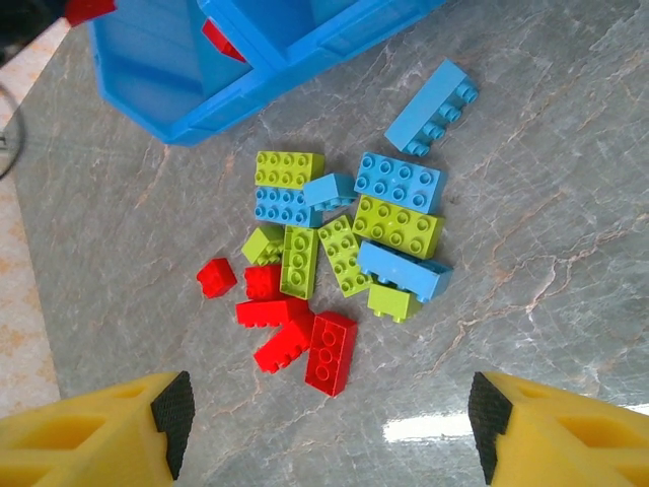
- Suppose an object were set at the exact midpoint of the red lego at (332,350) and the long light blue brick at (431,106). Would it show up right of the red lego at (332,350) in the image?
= yes
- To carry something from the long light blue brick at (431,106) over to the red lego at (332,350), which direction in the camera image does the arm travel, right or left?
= left
